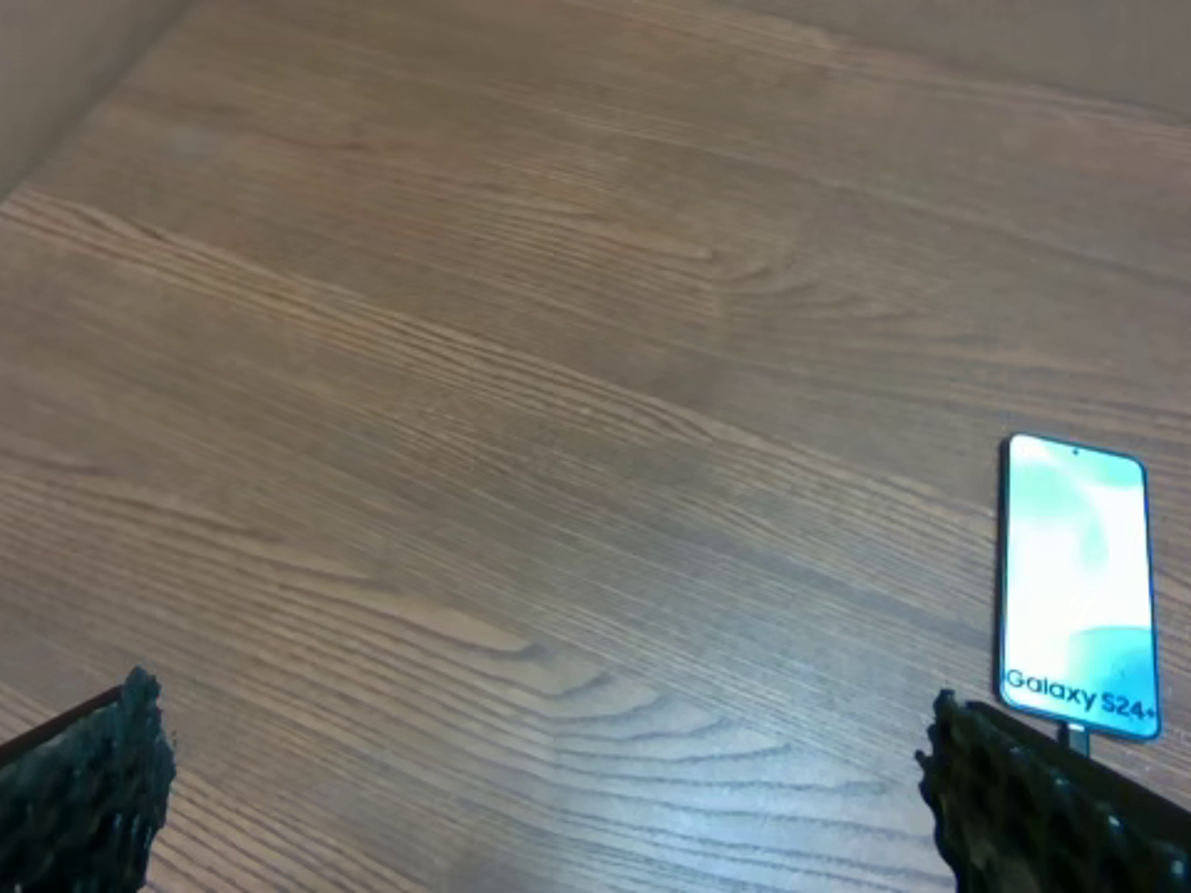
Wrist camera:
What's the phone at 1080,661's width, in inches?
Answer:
Approx. 3.1 in.
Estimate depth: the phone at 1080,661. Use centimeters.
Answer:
Approx. 40.2 cm.
